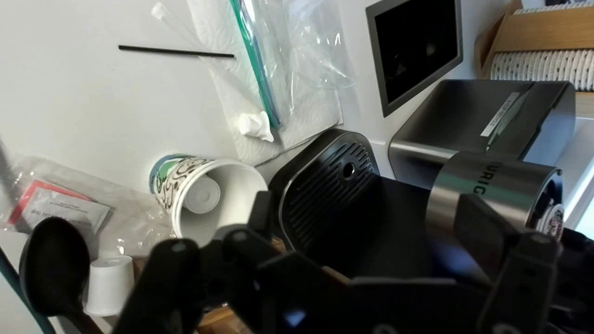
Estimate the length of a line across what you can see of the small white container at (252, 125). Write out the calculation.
Real size ≈ 4.1 cm
Edges: (238, 129), (270, 126)
Size in the image = √((270 - 238)² + (129 - 126)²) = 32 px
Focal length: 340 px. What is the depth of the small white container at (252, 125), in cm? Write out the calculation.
Depth = focal length × real size / size in the image = 340 × 4.1 / 32 = 43.6 cm
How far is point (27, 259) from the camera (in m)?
0.280
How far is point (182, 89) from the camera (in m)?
0.366
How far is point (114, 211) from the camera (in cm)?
35.0
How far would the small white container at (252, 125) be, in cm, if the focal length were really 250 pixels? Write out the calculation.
Depth = focal length × real size / size in the image = 250 × 4.1 / 32 = 32.0 cm
